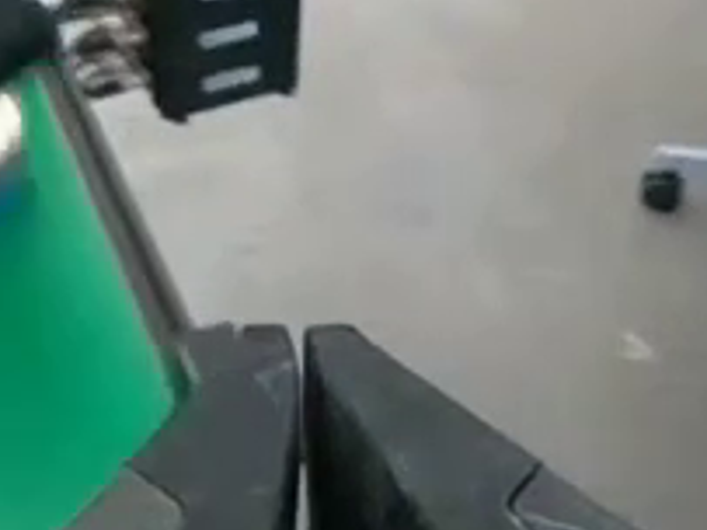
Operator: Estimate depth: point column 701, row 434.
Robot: About 57.9in.
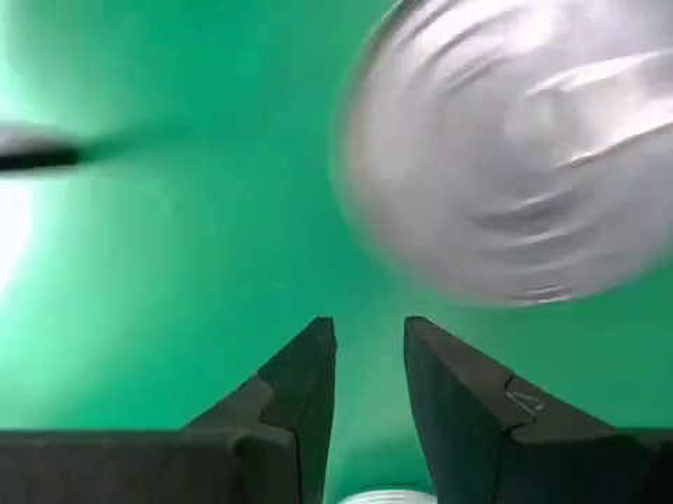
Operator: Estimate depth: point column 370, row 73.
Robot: About 5.6in.
